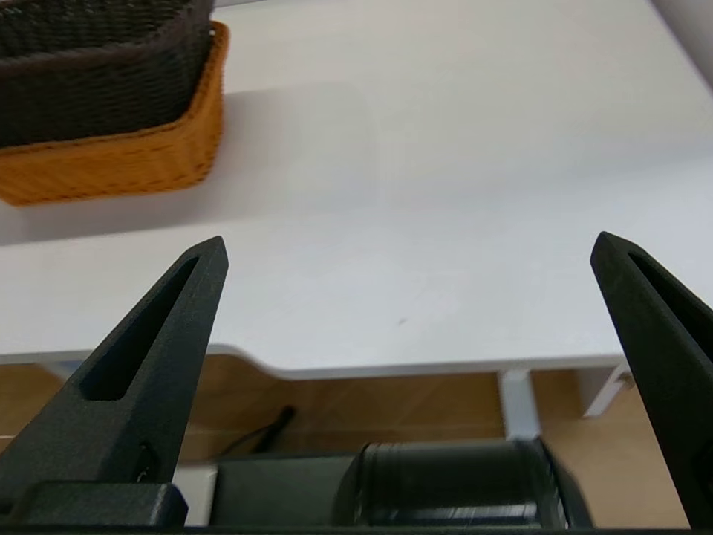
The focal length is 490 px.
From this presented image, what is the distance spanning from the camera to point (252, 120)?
0.57 meters

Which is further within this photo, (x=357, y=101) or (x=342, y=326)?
(x=357, y=101)

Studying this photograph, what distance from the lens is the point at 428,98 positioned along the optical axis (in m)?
0.58

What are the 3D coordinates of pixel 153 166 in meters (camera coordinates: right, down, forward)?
(-0.205, -0.102, 0.470)

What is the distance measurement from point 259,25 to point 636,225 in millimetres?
570

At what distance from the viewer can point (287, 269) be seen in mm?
440

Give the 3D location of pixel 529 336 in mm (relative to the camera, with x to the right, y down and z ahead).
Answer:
(140, 56, 394)

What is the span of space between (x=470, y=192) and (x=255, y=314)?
24.5 cm

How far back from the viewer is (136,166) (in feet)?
1.53

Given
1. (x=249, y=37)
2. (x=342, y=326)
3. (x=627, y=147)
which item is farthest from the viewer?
(x=249, y=37)

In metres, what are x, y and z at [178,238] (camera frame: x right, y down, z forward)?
(-0.177, -0.029, 0.466)

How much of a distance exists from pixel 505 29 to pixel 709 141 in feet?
0.97

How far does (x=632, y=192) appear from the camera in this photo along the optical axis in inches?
19.08

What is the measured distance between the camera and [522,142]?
53.0cm

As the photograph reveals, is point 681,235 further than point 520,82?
No

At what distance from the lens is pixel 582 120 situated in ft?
1.80

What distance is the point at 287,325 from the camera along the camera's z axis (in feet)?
1.33

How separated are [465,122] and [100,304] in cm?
43.1

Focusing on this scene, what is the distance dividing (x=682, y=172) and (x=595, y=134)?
9.4 cm

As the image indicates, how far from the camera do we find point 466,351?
0.39m

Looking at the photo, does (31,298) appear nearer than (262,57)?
Yes

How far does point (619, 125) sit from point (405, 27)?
31.5cm

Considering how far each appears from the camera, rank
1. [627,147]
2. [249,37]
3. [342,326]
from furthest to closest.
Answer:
[249,37], [627,147], [342,326]
